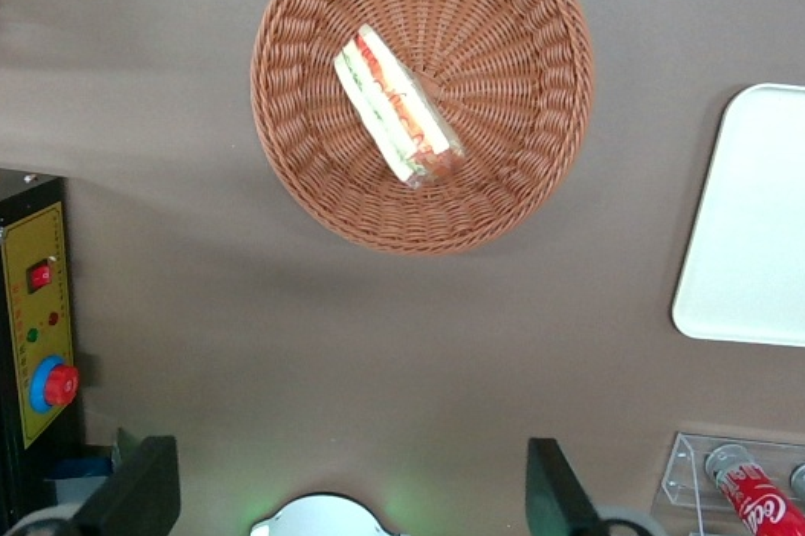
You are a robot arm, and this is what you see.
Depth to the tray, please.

roughly 0.596 m

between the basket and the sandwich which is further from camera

the basket

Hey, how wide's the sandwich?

roughly 0.055 m

